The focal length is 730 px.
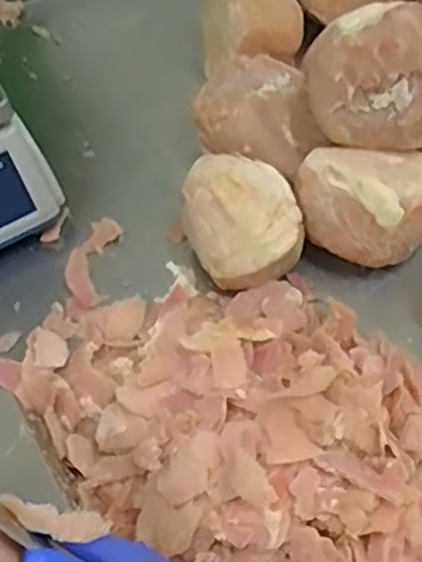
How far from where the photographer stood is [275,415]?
604 mm

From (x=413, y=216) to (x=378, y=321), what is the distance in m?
0.105

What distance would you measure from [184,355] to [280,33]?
1.252ft

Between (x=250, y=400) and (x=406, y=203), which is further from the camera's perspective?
(x=406, y=203)

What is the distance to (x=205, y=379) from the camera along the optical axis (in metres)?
0.649

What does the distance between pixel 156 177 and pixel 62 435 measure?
0.345 metres

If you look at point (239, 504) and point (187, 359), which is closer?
point (239, 504)

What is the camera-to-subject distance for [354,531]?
1.695 feet

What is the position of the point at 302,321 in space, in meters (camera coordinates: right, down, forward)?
(0.088, 0.040, 0.699)

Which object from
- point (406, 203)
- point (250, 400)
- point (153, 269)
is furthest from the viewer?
point (153, 269)

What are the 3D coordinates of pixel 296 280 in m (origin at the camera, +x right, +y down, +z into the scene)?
(0.086, 0.001, 0.745)

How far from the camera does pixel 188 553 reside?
21.10 inches

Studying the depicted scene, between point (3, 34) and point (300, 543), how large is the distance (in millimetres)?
730

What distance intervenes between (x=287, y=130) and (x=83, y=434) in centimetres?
36.9

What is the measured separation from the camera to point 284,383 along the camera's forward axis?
0.624 metres

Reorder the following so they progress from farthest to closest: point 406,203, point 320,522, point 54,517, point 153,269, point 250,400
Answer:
1. point 153,269
2. point 406,203
3. point 250,400
4. point 320,522
5. point 54,517

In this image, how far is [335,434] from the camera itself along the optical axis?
0.575 meters

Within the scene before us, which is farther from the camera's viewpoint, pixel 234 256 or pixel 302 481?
pixel 234 256

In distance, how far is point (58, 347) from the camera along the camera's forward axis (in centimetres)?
73.3

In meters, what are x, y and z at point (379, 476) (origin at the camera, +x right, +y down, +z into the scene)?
(0.132, 0.153, 0.554)

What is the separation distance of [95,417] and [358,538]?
0.266 m

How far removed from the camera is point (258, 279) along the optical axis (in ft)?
2.293

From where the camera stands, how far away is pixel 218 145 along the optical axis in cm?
79.1
